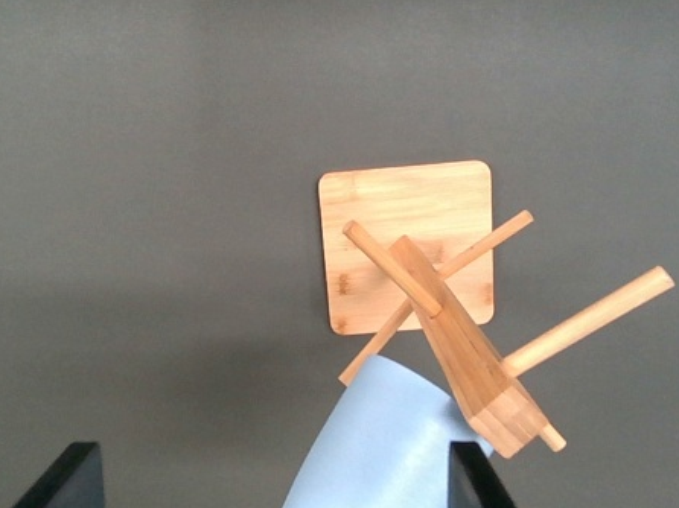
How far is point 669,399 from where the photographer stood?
24.62 inches

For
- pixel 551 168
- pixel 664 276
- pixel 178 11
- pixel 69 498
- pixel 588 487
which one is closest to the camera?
pixel 69 498

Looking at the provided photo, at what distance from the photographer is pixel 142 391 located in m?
0.602

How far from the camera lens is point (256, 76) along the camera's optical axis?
1.778ft

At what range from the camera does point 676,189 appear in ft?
1.901

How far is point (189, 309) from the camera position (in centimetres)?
58.5

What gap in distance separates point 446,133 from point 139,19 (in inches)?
11.92

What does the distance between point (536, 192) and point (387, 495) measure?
39.2 centimetres

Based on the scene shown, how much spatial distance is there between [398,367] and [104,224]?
389 millimetres

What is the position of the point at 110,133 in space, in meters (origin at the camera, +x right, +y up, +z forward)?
(-0.218, 0.115, 0.546)

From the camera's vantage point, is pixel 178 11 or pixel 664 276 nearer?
pixel 664 276

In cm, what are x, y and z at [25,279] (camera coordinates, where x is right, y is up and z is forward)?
(-31.7, -2.5, 57.2)

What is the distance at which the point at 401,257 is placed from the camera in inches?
20.31

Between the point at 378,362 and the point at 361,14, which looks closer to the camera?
the point at 378,362

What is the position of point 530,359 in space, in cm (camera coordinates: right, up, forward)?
(8.5, -4.7, 26.9)

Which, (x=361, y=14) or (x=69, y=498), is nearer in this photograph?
(x=69, y=498)

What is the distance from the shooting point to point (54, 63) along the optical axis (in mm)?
531

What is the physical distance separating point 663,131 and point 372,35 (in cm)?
28.7

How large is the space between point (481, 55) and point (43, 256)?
46.3 cm

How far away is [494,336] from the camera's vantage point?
60.5 cm

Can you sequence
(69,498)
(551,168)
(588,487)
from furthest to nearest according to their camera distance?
(588,487) → (551,168) → (69,498)

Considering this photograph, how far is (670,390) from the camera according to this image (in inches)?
24.54

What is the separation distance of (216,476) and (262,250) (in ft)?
0.837
